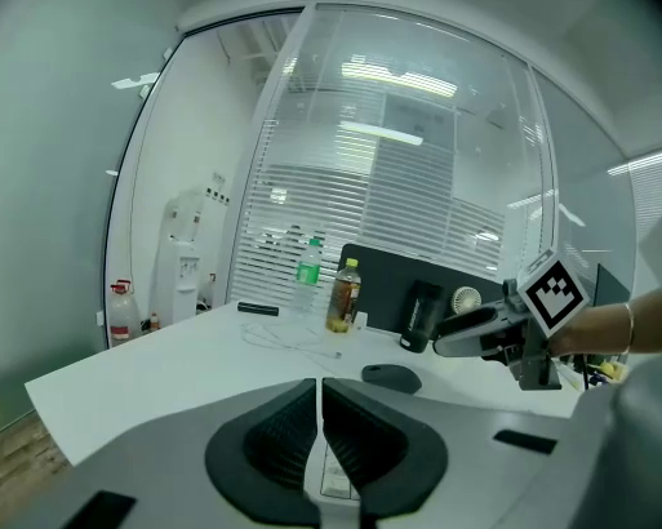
[INFO] distance from camera to the mouse seen at x=391, y=378: 29.3 cm.
[INFO] the spot at pixel x=182, y=311 distance from lens: 148.3 cm.
[INFO] camera proximity the spot at pixel x=479, y=177 vs the spot at pixel x=351, y=355: The spot at pixel x=351, y=355.
